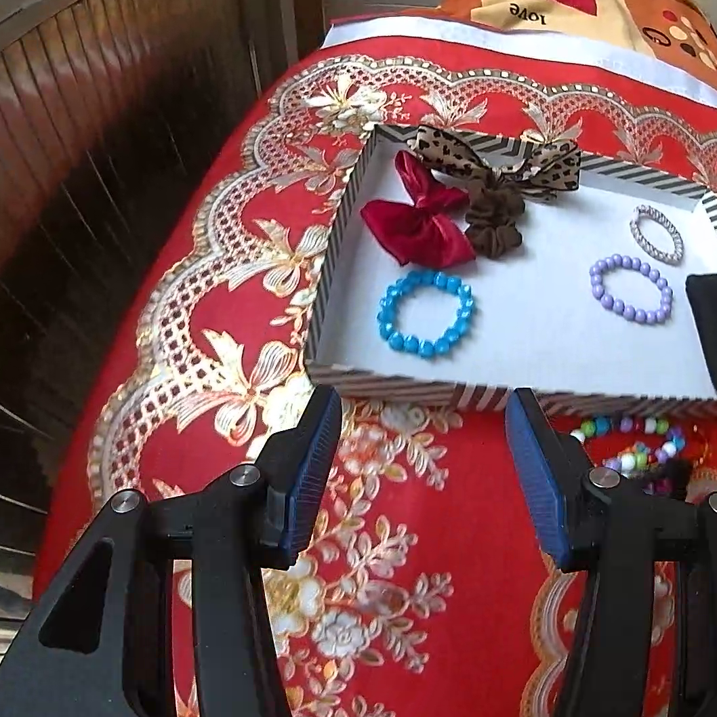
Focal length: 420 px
**Question:** Pretend the robot grabs the leopard bow at (549, 172) and brings it to the red bow at (417, 233). Does the gripper carry it left or right in the frame?
(A) right
(B) left
**Answer:** B

**Question:** Using the wrist camera's axes, express the position of the brown scrunchie at (493, 233) relative to the leopard bow at (549, 172) as left/right, up/down and forward/back distances.
(A) right by 55 millimetres, down by 59 millimetres, back by 35 millimetres
(B) left by 55 millimetres, down by 59 millimetres, back by 35 millimetres
(C) right by 55 millimetres, up by 59 millimetres, back by 35 millimetres
(D) left by 55 millimetres, up by 59 millimetres, back by 35 millimetres
**Answer:** B

**Question:** Is the brown scrunchie broader than 20 millimetres?
(A) Yes
(B) No
**Answer:** A

